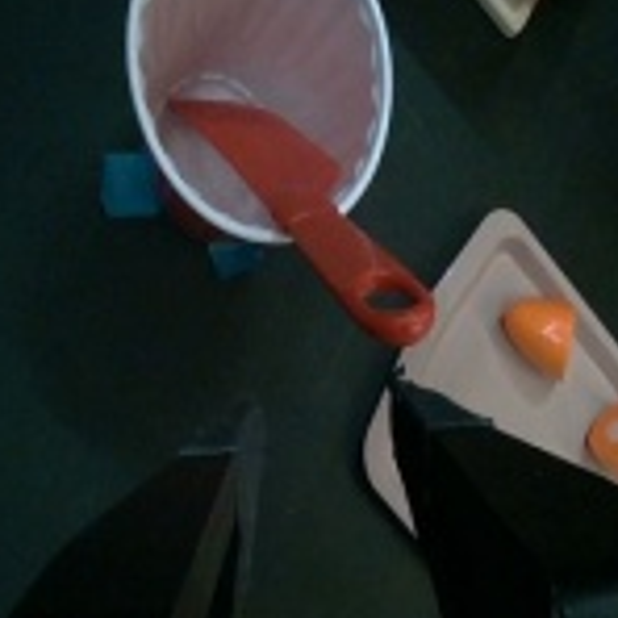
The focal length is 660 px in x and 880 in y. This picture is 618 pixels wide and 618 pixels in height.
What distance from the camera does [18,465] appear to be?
0.308 metres

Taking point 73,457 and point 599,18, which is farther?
point 599,18

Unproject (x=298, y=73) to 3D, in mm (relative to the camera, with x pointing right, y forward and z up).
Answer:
(-5, 306, 82)

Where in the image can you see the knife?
[290,189]

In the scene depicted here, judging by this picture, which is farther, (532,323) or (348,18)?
(532,323)

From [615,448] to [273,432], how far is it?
0.207 metres

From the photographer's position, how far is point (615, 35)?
0.439 m

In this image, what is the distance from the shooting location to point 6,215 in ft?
1.034

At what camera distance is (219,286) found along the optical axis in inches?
13.46

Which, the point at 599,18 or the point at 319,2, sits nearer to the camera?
the point at 319,2

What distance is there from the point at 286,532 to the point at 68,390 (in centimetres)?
12.1

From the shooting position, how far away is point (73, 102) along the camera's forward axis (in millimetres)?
328

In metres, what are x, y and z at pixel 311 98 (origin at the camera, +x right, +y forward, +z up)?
(0.001, 0.305, 0.074)

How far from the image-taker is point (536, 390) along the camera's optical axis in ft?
1.281

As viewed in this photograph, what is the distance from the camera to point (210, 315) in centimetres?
34.0

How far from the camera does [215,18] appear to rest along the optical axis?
0.301 meters

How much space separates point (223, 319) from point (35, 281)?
0.092m

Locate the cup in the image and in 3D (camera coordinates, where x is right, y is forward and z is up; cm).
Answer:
(260, 52), at (-2.3, 31.6, 9.3)

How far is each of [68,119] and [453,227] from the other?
21.6cm
